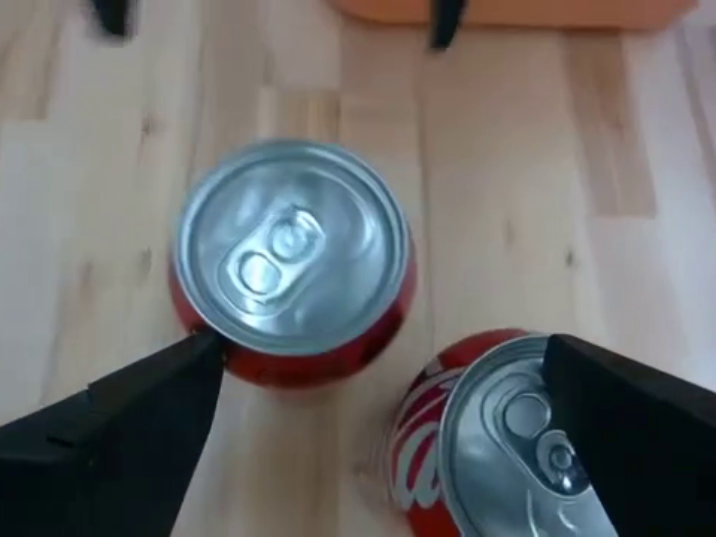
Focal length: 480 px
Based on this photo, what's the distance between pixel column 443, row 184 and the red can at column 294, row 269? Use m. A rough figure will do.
About 0.17 metres apart.
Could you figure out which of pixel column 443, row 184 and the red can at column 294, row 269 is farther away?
Farther: pixel column 443, row 184
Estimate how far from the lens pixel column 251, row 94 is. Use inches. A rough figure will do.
It's 10 inches away.
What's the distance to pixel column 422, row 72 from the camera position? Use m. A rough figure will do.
Pixel column 422, row 72 sits about 0.27 metres away.
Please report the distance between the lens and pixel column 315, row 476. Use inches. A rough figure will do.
About 8 inches from the camera.
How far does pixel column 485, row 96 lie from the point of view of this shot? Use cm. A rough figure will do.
Roughly 27 centimetres.
